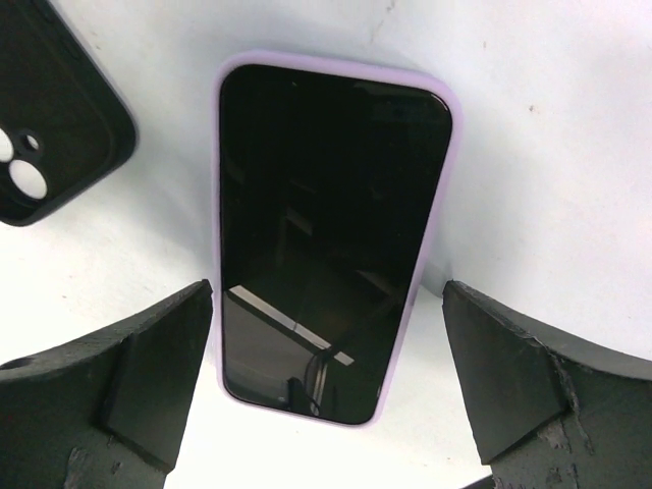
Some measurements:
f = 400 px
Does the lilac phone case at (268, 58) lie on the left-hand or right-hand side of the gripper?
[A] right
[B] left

B

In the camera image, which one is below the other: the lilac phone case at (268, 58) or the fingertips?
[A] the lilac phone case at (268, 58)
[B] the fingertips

B

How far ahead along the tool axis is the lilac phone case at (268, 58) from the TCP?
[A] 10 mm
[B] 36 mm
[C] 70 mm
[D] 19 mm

B

